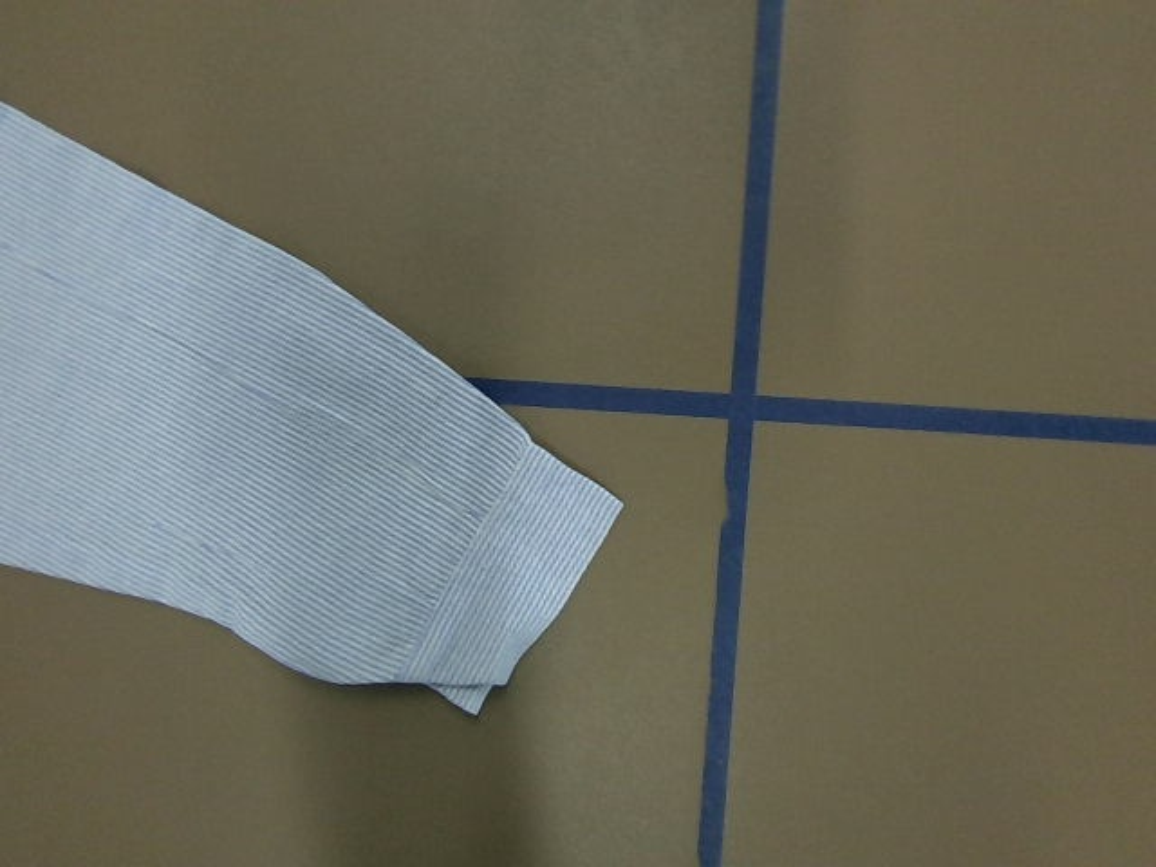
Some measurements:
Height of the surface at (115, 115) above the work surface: 0.0in
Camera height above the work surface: 13.0in
